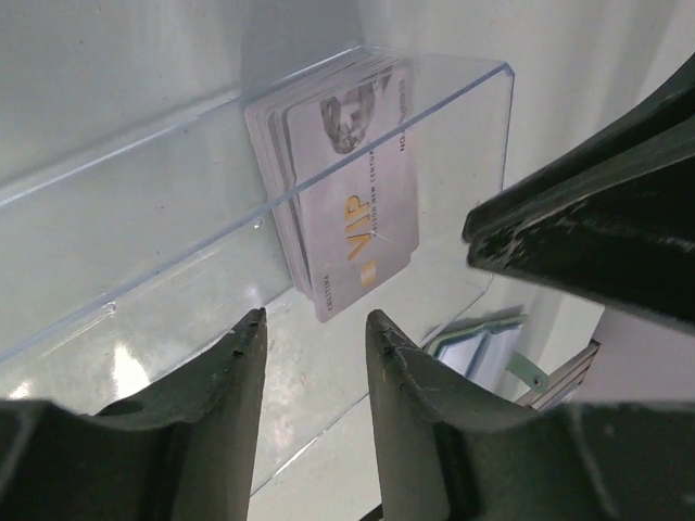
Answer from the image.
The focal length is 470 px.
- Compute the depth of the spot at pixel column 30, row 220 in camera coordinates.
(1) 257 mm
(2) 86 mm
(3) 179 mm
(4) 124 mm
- 4
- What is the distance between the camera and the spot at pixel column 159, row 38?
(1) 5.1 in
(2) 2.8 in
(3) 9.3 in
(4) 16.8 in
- 1
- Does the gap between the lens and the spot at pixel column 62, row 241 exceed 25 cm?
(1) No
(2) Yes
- 1
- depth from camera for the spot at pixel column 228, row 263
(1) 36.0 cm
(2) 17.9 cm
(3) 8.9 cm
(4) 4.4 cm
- 2
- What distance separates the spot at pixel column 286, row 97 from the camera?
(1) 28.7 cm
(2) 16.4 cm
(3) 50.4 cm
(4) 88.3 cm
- 2
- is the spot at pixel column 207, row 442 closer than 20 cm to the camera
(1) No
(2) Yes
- 2
